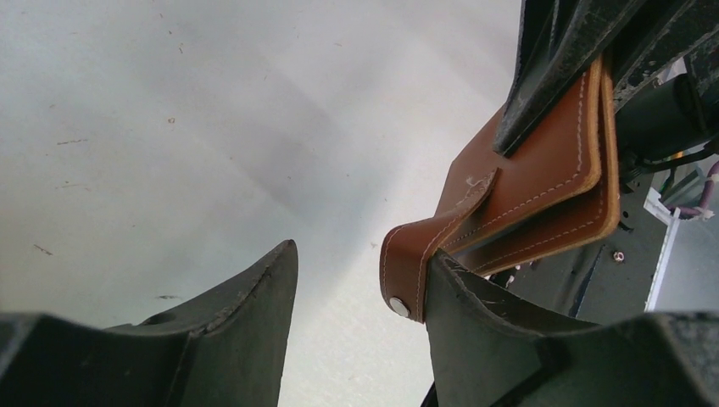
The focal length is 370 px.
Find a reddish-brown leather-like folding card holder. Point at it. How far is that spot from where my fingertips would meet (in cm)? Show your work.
Where the fingertips would meet: at (357, 248), depth ≈ 14.9 cm
Reddish-brown leather-like folding card holder: at (527, 205), depth ≈ 10.8 cm
Ahead = object depth − fingertip depth = 10.8 − 14.9 = -4.1 cm
Right of the fingertips ≈ 5.1 cm
Down from the fingertips ≈ -1.8 cm
Distance = √(ahead² + right² + down²) = √((-4.1)² + 5.1² + (-1.8)²) = 6.8 cm
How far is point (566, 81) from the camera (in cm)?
10.9
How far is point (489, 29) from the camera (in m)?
0.360
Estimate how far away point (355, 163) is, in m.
0.274
